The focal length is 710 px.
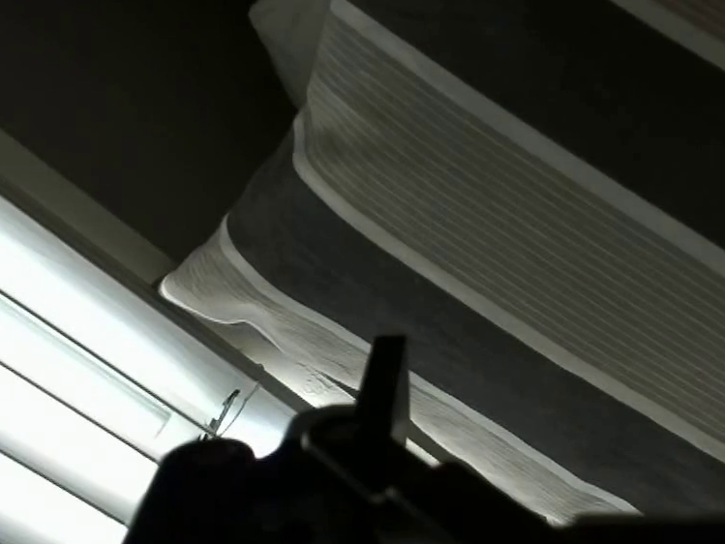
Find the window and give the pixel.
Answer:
(8,404)

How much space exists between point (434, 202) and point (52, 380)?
35.1cm

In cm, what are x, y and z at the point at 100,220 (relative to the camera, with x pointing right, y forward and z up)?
(-17.9, 52.4, 3.6)

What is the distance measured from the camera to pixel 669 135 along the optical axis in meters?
0.294

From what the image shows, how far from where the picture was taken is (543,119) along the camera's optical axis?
0.312 m

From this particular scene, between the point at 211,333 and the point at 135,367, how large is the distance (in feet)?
0.190

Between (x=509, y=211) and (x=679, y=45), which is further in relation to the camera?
(x=509, y=211)

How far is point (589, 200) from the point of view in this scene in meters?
0.322

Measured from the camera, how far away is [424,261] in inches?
14.92

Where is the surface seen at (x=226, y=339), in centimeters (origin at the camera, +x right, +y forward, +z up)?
(-10.0, 55.3, -5.1)

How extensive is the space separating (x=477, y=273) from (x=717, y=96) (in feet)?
0.476

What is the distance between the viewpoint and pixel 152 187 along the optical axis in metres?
0.542

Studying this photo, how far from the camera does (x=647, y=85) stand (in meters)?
0.289

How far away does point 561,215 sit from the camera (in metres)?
0.332

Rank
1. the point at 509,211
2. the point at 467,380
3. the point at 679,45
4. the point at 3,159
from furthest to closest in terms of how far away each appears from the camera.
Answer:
the point at 3,159
the point at 467,380
the point at 509,211
the point at 679,45

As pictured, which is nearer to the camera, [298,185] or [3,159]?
[298,185]

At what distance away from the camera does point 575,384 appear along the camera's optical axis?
381 mm

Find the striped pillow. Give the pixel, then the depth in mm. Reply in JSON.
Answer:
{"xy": [579, 220], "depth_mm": 329}

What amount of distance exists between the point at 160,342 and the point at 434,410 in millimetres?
217
